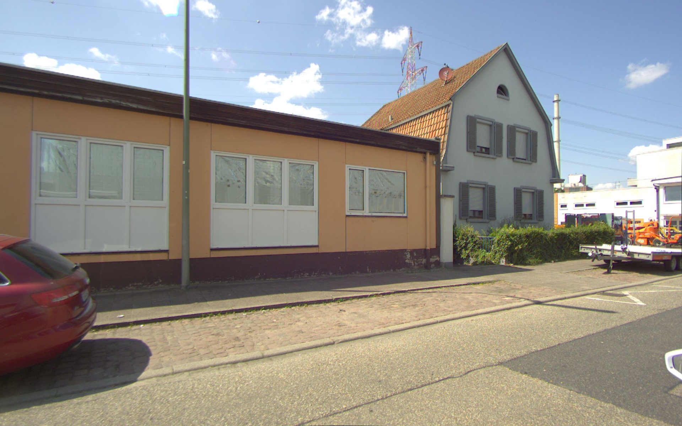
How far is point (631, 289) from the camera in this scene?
27.4 ft

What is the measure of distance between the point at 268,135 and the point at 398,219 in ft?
15.2

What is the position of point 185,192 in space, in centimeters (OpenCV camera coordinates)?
(-343, -48, 762)

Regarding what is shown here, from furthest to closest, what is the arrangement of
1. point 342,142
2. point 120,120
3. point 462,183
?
point 462,183, point 342,142, point 120,120

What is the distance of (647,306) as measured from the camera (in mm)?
6347

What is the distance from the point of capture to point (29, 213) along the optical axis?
6.35 metres

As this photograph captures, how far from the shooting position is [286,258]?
351 inches

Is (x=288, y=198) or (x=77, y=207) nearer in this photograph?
(x=77, y=207)

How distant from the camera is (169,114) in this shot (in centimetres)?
755

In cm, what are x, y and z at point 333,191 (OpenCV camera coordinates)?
(-28, -65, 963)

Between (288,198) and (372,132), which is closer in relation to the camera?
(288,198)

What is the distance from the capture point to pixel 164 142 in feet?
24.6

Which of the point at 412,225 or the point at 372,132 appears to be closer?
the point at 372,132

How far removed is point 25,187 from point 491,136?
17.6m

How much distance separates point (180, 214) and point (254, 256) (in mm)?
1963

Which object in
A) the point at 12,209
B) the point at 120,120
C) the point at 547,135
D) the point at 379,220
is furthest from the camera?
the point at 547,135

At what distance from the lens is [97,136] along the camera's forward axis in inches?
274

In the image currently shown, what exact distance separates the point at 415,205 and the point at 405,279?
314 cm

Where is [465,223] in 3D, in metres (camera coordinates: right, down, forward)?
(5.21, 0.33, 14.95)

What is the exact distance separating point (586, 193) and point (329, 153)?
137 ft

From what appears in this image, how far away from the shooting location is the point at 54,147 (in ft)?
21.7

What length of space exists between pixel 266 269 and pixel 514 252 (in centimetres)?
988

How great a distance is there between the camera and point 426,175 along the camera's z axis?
11.3 m
